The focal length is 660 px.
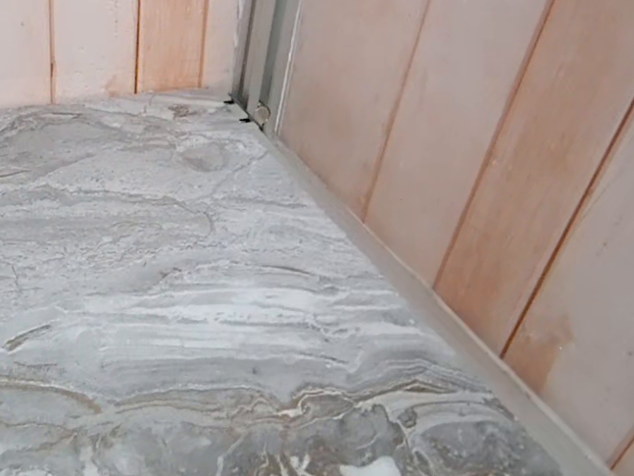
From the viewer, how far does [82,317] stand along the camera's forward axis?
281 millimetres

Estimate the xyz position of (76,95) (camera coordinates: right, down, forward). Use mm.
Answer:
(-182, -104, 479)

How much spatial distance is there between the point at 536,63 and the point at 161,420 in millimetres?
240

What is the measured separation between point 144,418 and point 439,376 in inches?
4.99

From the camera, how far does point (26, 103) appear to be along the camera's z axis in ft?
1.505

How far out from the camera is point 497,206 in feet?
1.278

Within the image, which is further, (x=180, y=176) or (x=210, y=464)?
(x=180, y=176)

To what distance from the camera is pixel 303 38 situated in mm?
508

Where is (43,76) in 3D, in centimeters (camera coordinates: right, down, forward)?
(-20.1, -11.5, 45.7)

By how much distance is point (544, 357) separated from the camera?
37.8cm

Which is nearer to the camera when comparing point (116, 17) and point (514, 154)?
point (514, 154)

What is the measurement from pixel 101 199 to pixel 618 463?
0.887 feet

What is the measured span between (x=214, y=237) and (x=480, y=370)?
5.26 inches

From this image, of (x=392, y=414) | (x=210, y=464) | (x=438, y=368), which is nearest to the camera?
(x=210, y=464)

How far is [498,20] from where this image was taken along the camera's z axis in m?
0.375

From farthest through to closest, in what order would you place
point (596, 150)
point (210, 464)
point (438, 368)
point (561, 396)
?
point (561, 396), point (596, 150), point (438, 368), point (210, 464)

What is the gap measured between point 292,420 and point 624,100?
18.9cm

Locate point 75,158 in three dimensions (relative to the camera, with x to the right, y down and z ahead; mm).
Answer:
(-147, -47, 384)

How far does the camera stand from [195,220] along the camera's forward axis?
0.358m

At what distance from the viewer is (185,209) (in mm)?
365

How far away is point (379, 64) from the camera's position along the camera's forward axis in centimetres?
44.6

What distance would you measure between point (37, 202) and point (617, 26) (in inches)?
10.86

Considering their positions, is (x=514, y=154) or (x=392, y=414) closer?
(x=392, y=414)
